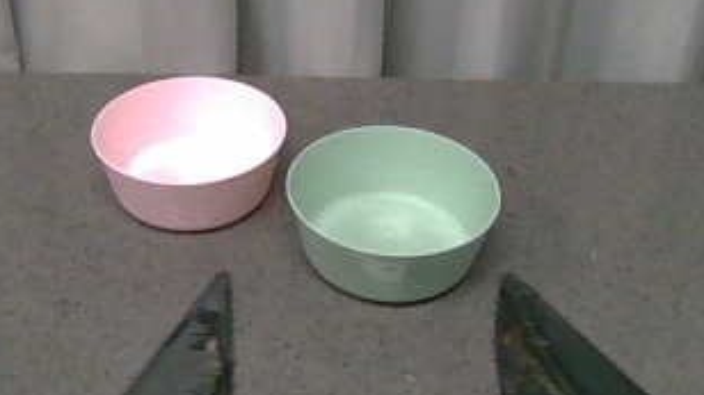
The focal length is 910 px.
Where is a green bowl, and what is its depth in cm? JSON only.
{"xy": [394, 206], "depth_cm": 55.9}
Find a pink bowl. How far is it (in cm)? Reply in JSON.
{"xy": [186, 149], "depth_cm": 60.9}
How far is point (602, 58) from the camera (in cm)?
73.5
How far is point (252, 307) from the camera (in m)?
0.49
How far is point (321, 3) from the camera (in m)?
0.69
